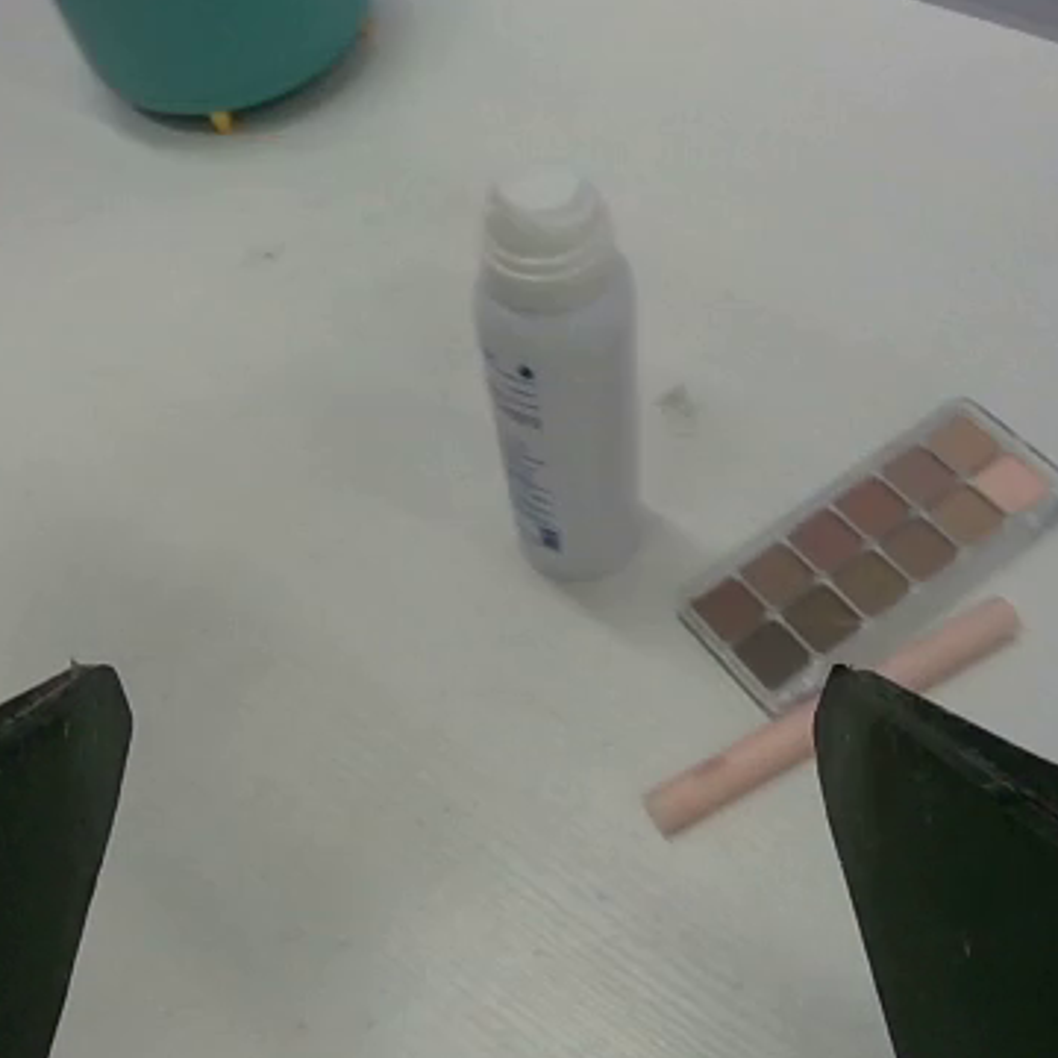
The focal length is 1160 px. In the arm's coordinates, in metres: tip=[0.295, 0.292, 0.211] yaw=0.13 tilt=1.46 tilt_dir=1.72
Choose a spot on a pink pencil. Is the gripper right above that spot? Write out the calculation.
Pink pencil: at (980, 630)
Where the gripper would land: (574, 1029)
Error right in the picture: about 0.131 m
Error up in the picture: about 0.109 m
Picture right, in the arm's axes = (cos(yaw), sin(yaw)) = (cos(0.13), sin(0.13)) = (0.992, 0.130)
Picture up, in the arm's axes = (-sin(yaw), cos(yaw)) = (-0.130, 0.992)
Move = error right * picture right + error up * picture up = 0.131 * (0.992, 0.130) + 0.109 * (-0.130, 0.992) = (0.116, 0.125) m
New position = tip + move = (0.295, 0.292) + (0.116, 0.125) = (0.411, 0.417) m
Distance to move = sqrt(0.116^2 + 0.125^2) = 0.171 m
Lined up (within 0.02 m)? 0.171 >= 0.02, so no
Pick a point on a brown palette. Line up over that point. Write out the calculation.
Brown palette: at (874, 556)
Where the gripper would land: (574, 1029)
Error right in the picture: about 0.105 m
Error up in the picture: about 0.141 m
Picture right, in the arm's axes = (cos(yaw), sin(yaw)) = (cos(0.13), sin(0.13)) = (0.992, 0.130)
Picture up, in the arm's axes = (-sin(yaw), cos(yaw)) = (-0.130, 0.992)
Move = error right * picture right + error up * picture up = 0.105 * (0.992, 0.130) + 0.141 * (-0.130, 0.992) = (0.086, 0.154) m
New position = tip + move = (0.295, 0.292) + (0.086, 0.154) = (0.381, 0.446) m
Distance to move = sqrt(0.086^2 + 0.154^2) = 0.176 m
Lined up to begin with (within 0.02 m)? 0.176 >= 0.02, so no
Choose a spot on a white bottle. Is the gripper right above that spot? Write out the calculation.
White bottle: at (553, 301)
Where the gripper would land: (574, 1029)
Error right in the picture: about 0.011 m
Error up in the picture: about 0.141 m
Picture right, in the arm's axes = (cos(yaw), sin(yaw)) = (cos(0.13), sin(0.13)) = (0.992, 0.130)
Picture up, in the arm's axes = (-sin(yaw), cos(yaw)) = (-0.130, 0.992)
Move = error right * picture right + error up * picture up = 0.011 * (0.992, 0.130) + 0.141 * (-0.130, 0.992) = (-0.007, 0.141) m
New position = tip + move = (0.295, 0.292) + (-0.007, 0.141) = (0.288, 0.433) m
Distance to move = sqrt((-0.007)^2 + 0.141^2) = 0.141 m
Lined up (within 0.02 m)? 0.141 >= 0.02, so no
